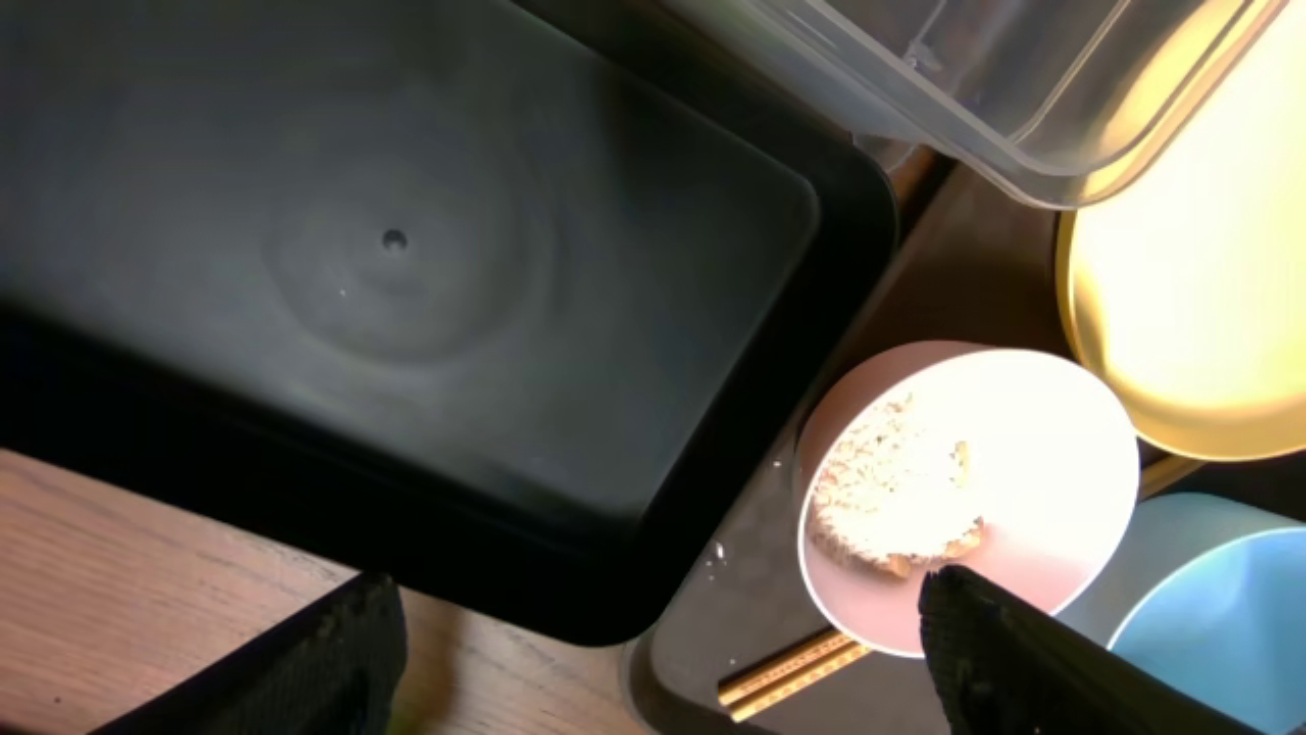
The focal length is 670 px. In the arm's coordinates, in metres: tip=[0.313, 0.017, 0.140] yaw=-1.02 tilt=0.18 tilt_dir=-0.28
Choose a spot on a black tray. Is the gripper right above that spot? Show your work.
Black tray: pixel (492, 431)
Where the gripper would land: (601, 325)
Offset right in the picture ≈ -0.041 m
Offset up in the picture ≈ -0.040 m
Picture right, in the arm's axes = (cos(yaw), sin(yaw)) = (cos(-1.02), sin(-1.02)) = (0.523, -0.852)
Picture up, in the arm's axes = (-sin(yaw), cos(yaw)) = (0.852, 0.523)
Move = offset right × picture right + offset up × picture up = -0.041 × (0.523, -0.852) + (-0.040) × (0.852, 0.523) = (-0.056, 0.014) m
Target = tip + move = (0.313, 0.017) + (-0.056, 0.014) = (0.257, 0.031) m
Distance to move = √((-0.056)² + 0.014²) = 0.058 m
Lined up (within 0.02 m)? 0.058 ≥ 0.02, so no
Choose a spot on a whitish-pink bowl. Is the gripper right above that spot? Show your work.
Whitish-pink bowl: pixel (1041, 417)
Where the gripper would land: (601, 325)
Offset right in the picture ≈ 0.158 m
Offset up in the picture ≈ -0.031 m
Picture right, in the arm's axes = (cos(yaw), sin(yaw)) = (cos(-1.02), sin(-1.02)) = (0.523, -0.852)
Picture up, in the arm's axes = (-sin(yaw), cos(yaw)) = (0.852, 0.523)
Move = offset right × picture right + offset up × picture up = 0.158 × (0.523, -0.852) + (-0.031) × (0.852, 0.523) = (0.056, -0.151) m
Target = tip + move = (0.313, 0.017) + (0.056, -0.151) = (0.369, -0.134) m
Distance to move = √(0.056² + (-0.151)²) = 0.161 m
Lined up (within 0.02 m)? 0.161 ≥ 0.02, so no
